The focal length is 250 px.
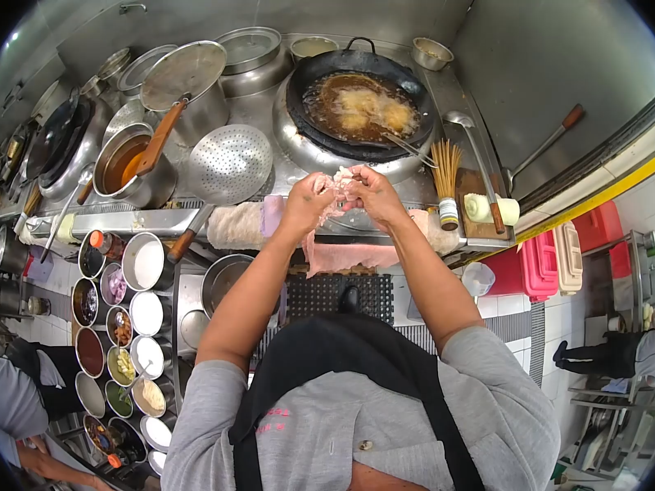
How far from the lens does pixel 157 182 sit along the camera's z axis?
0.616m

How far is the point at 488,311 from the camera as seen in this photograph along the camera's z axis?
4.443 feet

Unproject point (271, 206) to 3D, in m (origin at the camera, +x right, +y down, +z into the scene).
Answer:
(-0.126, -0.087, 0.552)

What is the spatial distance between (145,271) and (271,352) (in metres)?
0.503

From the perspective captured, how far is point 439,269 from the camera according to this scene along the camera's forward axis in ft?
1.261

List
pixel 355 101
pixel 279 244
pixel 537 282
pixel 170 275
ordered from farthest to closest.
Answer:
pixel 537 282 > pixel 355 101 > pixel 170 275 > pixel 279 244

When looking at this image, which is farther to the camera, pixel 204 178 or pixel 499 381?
pixel 204 178

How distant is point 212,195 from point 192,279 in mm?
665

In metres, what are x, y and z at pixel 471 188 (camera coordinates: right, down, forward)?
(0.456, -0.186, 0.695)

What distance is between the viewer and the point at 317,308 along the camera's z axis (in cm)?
131.0

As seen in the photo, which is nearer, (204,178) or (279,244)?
(279,244)

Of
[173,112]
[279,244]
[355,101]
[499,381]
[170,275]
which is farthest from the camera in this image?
[355,101]

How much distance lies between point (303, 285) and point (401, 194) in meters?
0.797

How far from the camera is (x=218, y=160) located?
678 mm

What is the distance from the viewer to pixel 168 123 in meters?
0.411

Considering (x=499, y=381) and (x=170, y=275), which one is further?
(x=170, y=275)

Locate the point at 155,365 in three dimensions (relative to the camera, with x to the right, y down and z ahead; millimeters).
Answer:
(-458, 314, 497)

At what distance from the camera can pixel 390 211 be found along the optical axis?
40.4cm

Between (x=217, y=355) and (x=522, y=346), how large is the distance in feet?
6.244

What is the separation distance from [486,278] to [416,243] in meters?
0.835

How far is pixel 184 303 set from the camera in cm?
110.2

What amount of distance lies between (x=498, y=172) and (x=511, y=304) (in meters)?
1.158

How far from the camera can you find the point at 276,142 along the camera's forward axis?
73.9 cm
